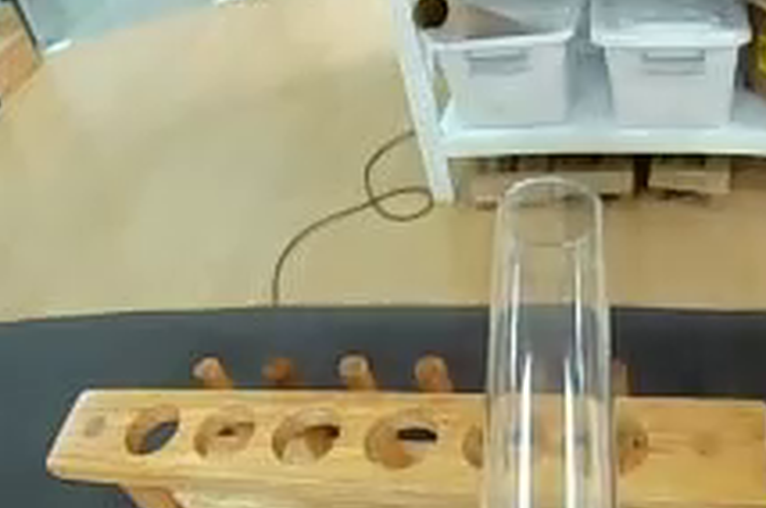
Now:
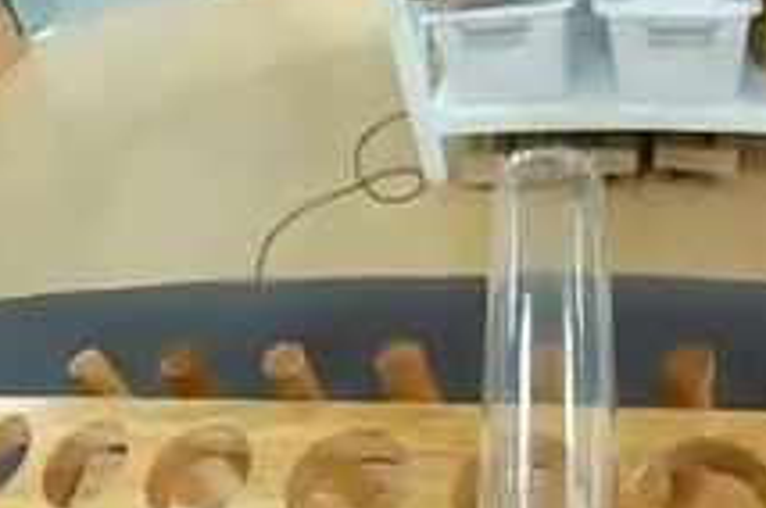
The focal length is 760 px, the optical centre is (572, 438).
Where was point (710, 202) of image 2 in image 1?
[702, 219]
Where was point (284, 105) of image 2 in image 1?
[296, 123]
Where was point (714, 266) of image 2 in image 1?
[703, 282]
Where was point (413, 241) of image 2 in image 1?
[420, 260]
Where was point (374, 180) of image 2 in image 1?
[383, 198]
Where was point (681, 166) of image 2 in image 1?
[675, 186]
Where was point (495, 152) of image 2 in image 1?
[499, 173]
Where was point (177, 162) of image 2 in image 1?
[193, 177]
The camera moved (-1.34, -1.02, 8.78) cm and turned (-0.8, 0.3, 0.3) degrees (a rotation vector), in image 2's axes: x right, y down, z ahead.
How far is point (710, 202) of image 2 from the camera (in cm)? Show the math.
Same point in image 1: (702, 219)
Lens distortion: too large to triangulate
Depth ≈ 144.5 cm
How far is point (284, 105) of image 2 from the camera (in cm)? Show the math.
Same point in image 1: (296, 123)
Lens distortion: too large to triangulate
Depth ≈ 186.1 cm
